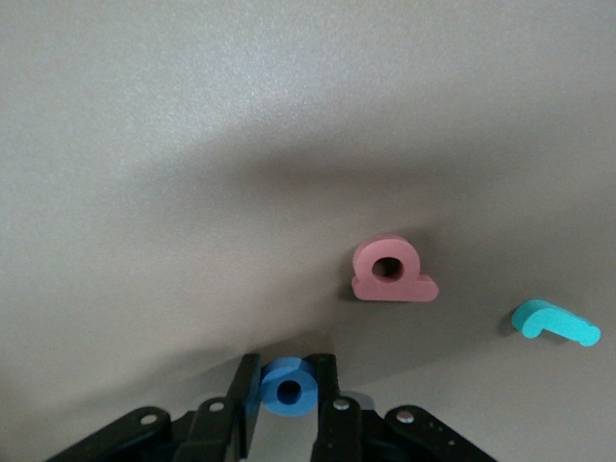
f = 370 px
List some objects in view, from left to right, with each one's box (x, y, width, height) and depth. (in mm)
1. pink plastic letter: [352, 234, 87, 67]; 142 mm
2. turquoise plastic piece: [511, 299, 90, 47]; 147 mm

